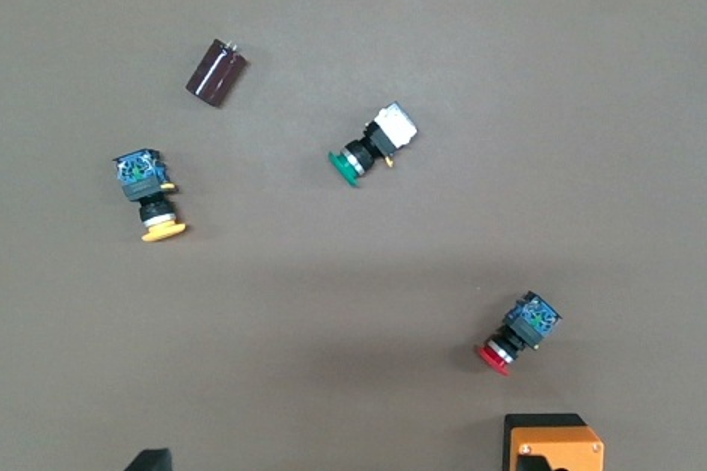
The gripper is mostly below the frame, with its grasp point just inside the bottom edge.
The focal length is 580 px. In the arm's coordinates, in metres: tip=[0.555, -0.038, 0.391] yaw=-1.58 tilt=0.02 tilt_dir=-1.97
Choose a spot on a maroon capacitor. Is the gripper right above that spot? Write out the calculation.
Maroon capacitor: at (214, 77)
Going straight down, the gripper lands at: (366, 266)
Error right in the image ≈ -0.129 m
Error up in the image ≈ 0.171 m
Image right, in the arm's axes = (cos(yaw), sin(yaw)) = (cos(-1.58), sin(-1.58)) = (-0.009, -1.000)
Image up, in the arm's axes = (-sin(yaw), cos(yaw)) = (1.000, -0.009)
Move = error right * image right + error up * image up = -0.129 * (-0.009, -1.000) + 0.171 * (1.000, -0.009) = (0.172, 0.127) m
New position = tip + move = (0.555, -0.038) + (0.172, 0.127) = (0.727, 0.089) m
Length of the move = sqrt(0.172^2 + 0.127^2) = 0.214 m
Lined up (within 0.02 m)? 0.214 >= 0.02, so no
